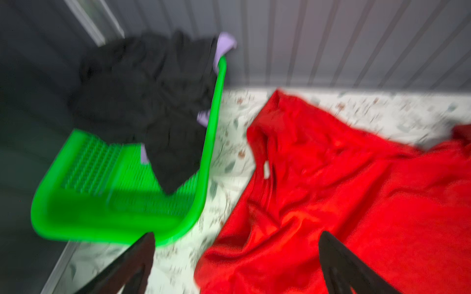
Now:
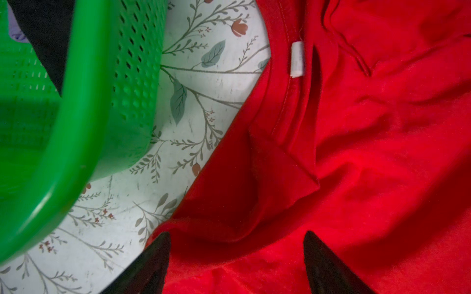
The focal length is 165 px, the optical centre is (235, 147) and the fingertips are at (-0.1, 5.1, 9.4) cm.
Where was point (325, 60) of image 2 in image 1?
[278, 170]
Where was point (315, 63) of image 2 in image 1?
[273, 171]
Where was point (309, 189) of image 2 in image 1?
[277, 230]
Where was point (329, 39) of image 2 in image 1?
[280, 160]
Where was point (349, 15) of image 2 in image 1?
[288, 150]
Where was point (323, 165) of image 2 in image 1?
[282, 218]
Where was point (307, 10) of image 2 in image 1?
[270, 150]
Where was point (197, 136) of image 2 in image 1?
[222, 206]
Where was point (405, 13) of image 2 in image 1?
[311, 149]
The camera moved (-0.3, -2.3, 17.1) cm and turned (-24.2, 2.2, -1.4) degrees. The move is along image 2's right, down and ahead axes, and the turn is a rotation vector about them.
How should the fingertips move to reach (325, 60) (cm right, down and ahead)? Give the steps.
Same point in image 1: (278, 170)
Lens distortion: small
With the camera's turn undone = (278, 170) rotated by (24.2, -2.2, 1.4) degrees = (273, 100)
Shift in x = 273 - 325 = -52 px
Pixels from centre = 273 - 235 = 38 px
Depth = (focal length * move right - pixels from centre * move ahead) / shift = (165 * (-0.3) - 38 * 17.1) / (-52) = (-49.5 - 649.8) / (-52) = -699.3 / (-52) = 13.4 cm
Right of the camera ≈ 7.3 cm
Down from the camera ≈ -6.6 cm
From the fingertips = (right, down, depth) - fingertips = (7.3, -6.6, 13.4) - (-0.1, 5.1, 9.4) = (7.4, -11.7, 4.0) cm
Between the fingers? no
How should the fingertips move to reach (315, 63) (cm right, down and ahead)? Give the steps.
Same point in image 1: (273, 171)
Lens distortion: small
With the camera's turn undone = (273, 171) rotated by (24.2, -2.2, 1.4) degrees = (268, 101)
Shift in x = 268 - 315 = -47 px
Pixels from centre = 268 - 235 = 33 px
Depth = (focal length * move right - pixels from centre * move ahead) / shift = (165 * (-0.3) - 33 * 17.1) / (-47) = (-49.5 - 564.3) / (-47) = -613.8 / (-47) = 13.1 cm
Right of the camera ≈ 6.3 cm
Down from the camera ≈ -6.2 cm
From the fingertips = (right, down, depth) - fingertips = (6.3, -6.2, 13.1) - (-0.1, 5.1, 9.4) = (6.4, -11.3, 3.7) cm
Between the fingers? no
